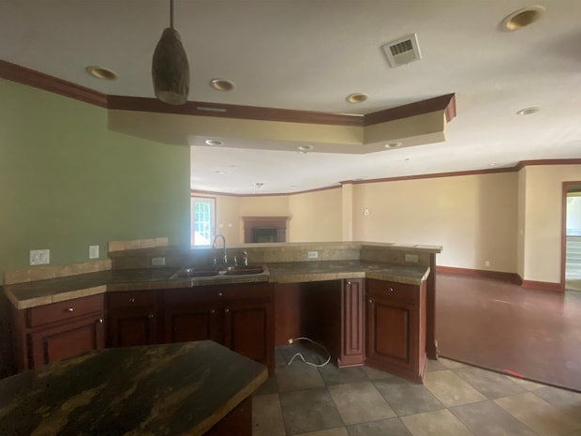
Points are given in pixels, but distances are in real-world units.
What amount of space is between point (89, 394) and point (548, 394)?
2999mm

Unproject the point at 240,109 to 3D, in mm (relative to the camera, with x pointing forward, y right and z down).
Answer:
(2461, -481, -1047)

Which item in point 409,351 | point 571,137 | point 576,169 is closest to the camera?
point 409,351

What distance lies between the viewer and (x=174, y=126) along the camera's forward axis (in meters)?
2.38

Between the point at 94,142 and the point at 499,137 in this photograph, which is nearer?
the point at 94,142

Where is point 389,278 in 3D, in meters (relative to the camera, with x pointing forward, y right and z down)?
(2.17, 0.85, 0.52)

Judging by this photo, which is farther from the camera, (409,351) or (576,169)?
(576,169)

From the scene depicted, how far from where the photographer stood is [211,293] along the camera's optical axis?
2035 mm

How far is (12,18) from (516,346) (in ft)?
15.8

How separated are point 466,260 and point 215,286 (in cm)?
597

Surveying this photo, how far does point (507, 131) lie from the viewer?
3.08 meters

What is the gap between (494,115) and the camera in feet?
8.50

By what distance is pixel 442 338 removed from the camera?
284cm

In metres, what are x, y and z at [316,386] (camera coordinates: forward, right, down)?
(2.08, 0.21, 1.39)

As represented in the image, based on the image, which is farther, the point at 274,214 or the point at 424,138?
the point at 274,214

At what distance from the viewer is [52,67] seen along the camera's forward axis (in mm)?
1835

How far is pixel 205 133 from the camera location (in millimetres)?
2447

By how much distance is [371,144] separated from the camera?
2693 mm

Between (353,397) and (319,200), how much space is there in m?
6.97

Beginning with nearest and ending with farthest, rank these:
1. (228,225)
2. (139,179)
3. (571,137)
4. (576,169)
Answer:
(139,179) < (571,137) < (576,169) < (228,225)

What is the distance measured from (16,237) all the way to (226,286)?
1.55 m

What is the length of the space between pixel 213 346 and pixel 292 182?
6.29 meters

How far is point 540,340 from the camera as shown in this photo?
279 cm
